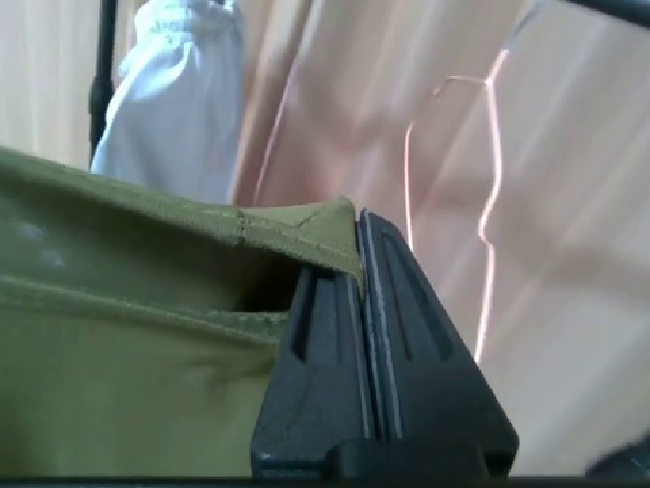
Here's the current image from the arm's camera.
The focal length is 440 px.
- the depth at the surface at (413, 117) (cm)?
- 58.2 centimetres
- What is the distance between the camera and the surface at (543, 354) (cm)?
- 67.5 centimetres
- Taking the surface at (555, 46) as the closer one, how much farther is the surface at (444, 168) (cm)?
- 11.9 centimetres
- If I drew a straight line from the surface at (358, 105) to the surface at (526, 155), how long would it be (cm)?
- 22.7 centimetres
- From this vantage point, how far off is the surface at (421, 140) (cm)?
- 59.2 centimetres
